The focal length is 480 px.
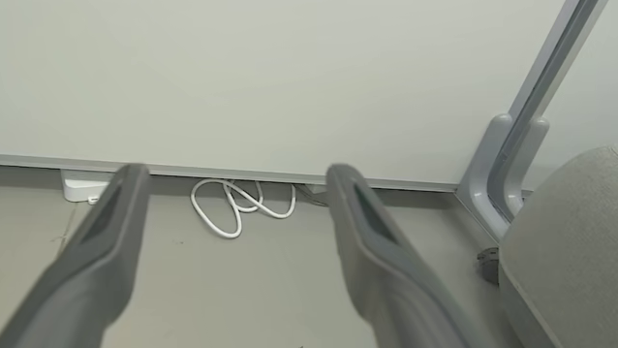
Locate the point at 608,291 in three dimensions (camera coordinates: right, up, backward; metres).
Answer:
(0.331, -0.130, -0.564)

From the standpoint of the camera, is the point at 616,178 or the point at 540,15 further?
the point at 540,15

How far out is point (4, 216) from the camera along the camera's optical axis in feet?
2.343

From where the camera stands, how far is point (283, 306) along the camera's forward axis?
721mm

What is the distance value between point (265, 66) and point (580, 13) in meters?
0.526

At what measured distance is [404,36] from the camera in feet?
2.463

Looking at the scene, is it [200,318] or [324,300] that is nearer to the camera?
[200,318]

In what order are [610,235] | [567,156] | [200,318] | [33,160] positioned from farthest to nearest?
[567,156] → [33,160] → [200,318] → [610,235]

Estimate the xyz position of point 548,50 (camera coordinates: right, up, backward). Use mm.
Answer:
(405, 210, -834)

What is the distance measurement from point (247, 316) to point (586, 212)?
459 millimetres

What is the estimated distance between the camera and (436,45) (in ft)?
2.541

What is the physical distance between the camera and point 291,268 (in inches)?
31.01

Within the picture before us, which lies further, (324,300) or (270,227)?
(270,227)

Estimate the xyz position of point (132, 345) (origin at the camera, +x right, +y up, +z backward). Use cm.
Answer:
(-23.0, -22.4, -60.3)

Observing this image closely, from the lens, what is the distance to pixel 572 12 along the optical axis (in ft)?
2.620

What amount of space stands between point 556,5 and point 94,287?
34.43 inches

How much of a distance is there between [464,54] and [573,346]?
0.449 meters

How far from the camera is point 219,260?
760 millimetres

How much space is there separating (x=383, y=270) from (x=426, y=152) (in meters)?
0.855

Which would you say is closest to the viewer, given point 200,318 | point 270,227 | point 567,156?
point 200,318

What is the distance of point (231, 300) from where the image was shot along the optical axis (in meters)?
0.705

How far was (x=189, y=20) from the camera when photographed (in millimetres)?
657

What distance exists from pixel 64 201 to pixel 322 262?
454mm
